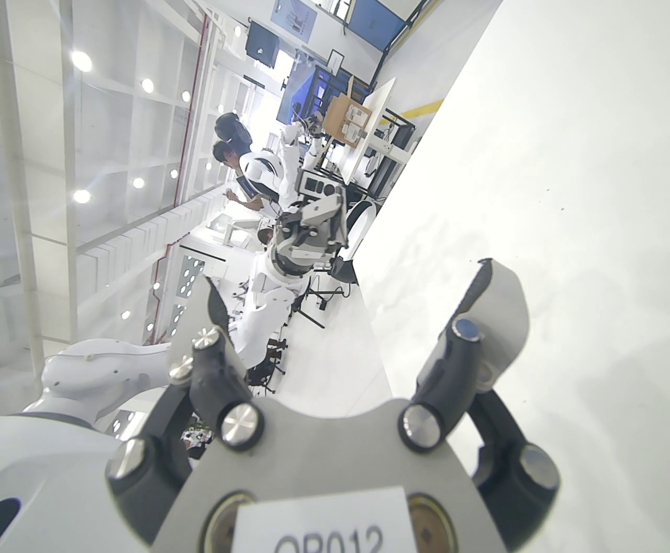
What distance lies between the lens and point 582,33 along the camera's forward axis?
23.6 cm

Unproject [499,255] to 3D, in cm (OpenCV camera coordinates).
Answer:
(16.4, -0.9, 24.0)

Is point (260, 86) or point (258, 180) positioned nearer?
point (258, 180)

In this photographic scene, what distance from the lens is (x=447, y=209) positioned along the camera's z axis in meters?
0.345

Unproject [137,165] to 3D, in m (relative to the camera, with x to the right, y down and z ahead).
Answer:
(-3.320, -1.626, 3.833)

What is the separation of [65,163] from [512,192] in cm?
401.1

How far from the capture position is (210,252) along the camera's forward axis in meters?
5.107

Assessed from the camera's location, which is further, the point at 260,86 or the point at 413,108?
the point at 260,86

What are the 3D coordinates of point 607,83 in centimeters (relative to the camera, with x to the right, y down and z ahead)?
(23.0, -15.5, 19.9)

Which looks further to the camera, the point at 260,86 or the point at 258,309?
the point at 260,86

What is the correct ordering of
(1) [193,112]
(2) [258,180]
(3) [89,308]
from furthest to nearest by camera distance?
(1) [193,112] > (3) [89,308] > (2) [258,180]

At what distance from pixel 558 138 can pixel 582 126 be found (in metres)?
0.018

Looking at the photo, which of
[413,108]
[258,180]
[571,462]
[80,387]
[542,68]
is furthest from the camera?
[413,108]

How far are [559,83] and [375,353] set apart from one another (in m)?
1.719

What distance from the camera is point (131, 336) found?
471.1 centimetres

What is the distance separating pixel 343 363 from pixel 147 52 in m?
4.967

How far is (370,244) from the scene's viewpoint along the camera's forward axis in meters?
0.570

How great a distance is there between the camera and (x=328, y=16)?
12.584ft

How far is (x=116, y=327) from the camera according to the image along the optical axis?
4.367 m

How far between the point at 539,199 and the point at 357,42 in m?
5.378

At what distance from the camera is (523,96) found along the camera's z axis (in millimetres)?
283

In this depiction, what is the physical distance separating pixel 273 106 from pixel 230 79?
37.06 inches

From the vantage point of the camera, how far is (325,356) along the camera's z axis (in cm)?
270.7
